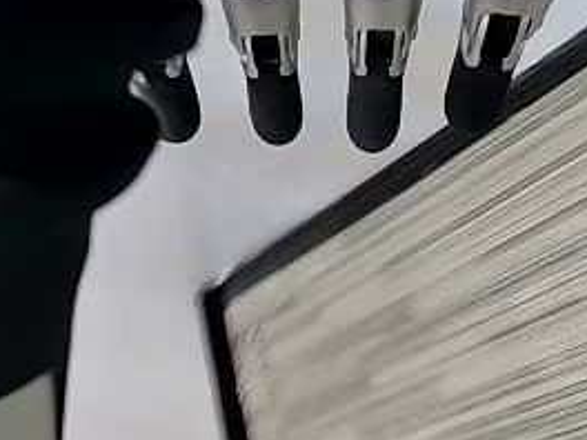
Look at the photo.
Of the spot at <156, 412> and the spot at <550, 172>, the one with the larger depth is the spot at <156, 412>.
The real-world distance between the spot at <156, 412> and the spot at <550, 172> is approximately 581 mm.
Between the spot at <176, 267> and the spot at <161, 205>, the distance is 153 mm.
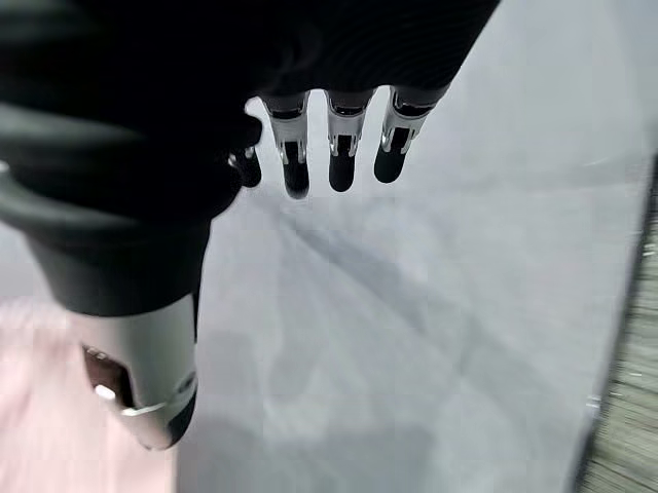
Of the spot at <635, 73> and the spot at <350, 421>, the one with the larger depth is the spot at <635, 73>.
The real-world distance between the spot at <286, 426> and the spot at <294, 444> is approximately 17 mm.
Between the spot at <119, 409> and the spot at <176, 340>, the distance is 22 mm.
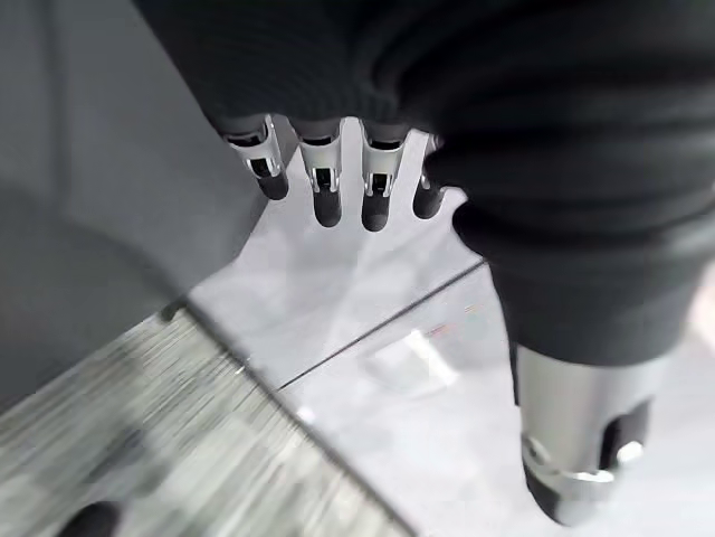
Of the spot at <326, 424> and the spot at <594, 448>, the one with the larger depth is the spot at <326, 424>.
The real-world distance between the spot at <115, 63> and the spot at <476, 175> is approximately 166 mm.
Between the spot at <326, 424> and the spot at <563, 471>, the distance is 668 mm.
